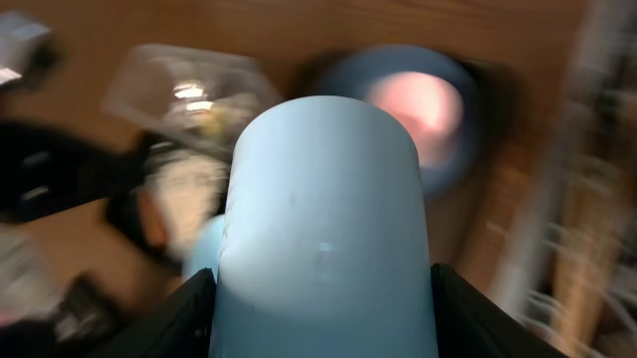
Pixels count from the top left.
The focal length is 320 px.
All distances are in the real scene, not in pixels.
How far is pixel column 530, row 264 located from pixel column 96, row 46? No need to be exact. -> Approx. 40 inches
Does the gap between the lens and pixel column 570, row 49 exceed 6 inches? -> Yes
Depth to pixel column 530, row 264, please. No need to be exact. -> Approx. 11 inches
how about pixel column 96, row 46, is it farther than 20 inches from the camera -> Yes
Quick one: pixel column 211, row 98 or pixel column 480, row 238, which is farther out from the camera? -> Pixel column 211, row 98
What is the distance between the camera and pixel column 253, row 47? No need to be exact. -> Approx. 23 inches
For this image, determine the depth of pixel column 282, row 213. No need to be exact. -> Approx. 3 inches
